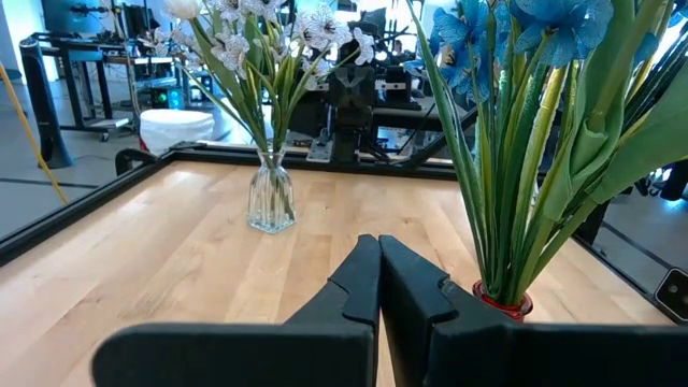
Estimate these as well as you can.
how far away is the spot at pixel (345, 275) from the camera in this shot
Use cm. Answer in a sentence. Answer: Seen from the camera, the spot at pixel (345, 275) lies at a depth of 7.8 cm.
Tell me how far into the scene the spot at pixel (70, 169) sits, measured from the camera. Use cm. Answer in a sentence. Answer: The estimated depth of the spot at pixel (70, 169) from the camera is 302.3 cm.
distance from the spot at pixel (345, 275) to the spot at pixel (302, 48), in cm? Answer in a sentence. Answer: The estimated distance from the spot at pixel (302, 48) to the spot at pixel (345, 275) is 34.7 cm.
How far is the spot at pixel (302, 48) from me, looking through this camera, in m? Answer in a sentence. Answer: Seen from the camera, the spot at pixel (302, 48) lies at a depth of 0.373 m.
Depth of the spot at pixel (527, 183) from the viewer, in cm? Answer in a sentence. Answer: The spot at pixel (527, 183) lies at roughly 15.4 cm from the camera.
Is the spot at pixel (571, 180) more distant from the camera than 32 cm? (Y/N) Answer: N.
